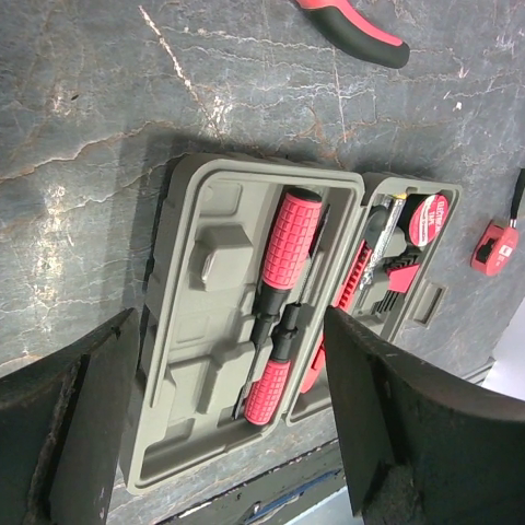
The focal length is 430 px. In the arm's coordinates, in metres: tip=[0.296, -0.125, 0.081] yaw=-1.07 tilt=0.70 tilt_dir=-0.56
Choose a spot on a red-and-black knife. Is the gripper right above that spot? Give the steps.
Red-and-black knife: at (337, 21)
Where the gripper would land: (138, 240)
Gap right in the picture ~ 0.098 m
Gap up in the picture ~ 0.089 m
Picture right, in the arm's axes = (cos(yaw), sin(yaw)) = (cos(-1.07), sin(-1.07)) = (0.480, -0.877)
Picture up, in the arm's axes = (-sin(yaw), cos(yaw)) = (0.877, 0.480)
Move = gap right * picture right + gap up * picture up = 0.098 * (0.480, -0.877) + 0.089 * (0.877, 0.480) = (0.125, -0.043) m
Goal = tip + move = (0.296, -0.125) + (0.125, -0.043) = (0.421, -0.168) m
Distance to move = sqrt(0.125**2 + (-0.043)**2) = 0.132 m
Lined up (within 0.02 m)? 0.132 >= 0.02, so no
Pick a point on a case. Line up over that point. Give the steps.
Case: at (223, 199)
Where the gripper would land: (138, 240)
Gap right in the picture ~ 0.046 m
Gap up in the picture ~ 0.010 m
Picture right, in the arm's axes = (cos(yaw), sin(yaw)) = (cos(-1.07), sin(-1.07)) = (0.480, -0.877)
Picture up, in the arm's axes = (-sin(yaw), cos(yaw)) = (0.877, 0.480)
Move = gap right * picture right + gap up * picture up = 0.046 * (0.480, -0.877) + 0.010 * (0.877, 0.480) = (0.031, -0.036) m
Goal = tip + move = (0.296, -0.125) + (0.031, -0.036) = (0.327, -0.161) m
Distance to move = sqrt(0.031**2 + (-0.036)**2) = 0.048 m
Already lined up (within 0.02 m)? 0.048 >= 0.02, so no
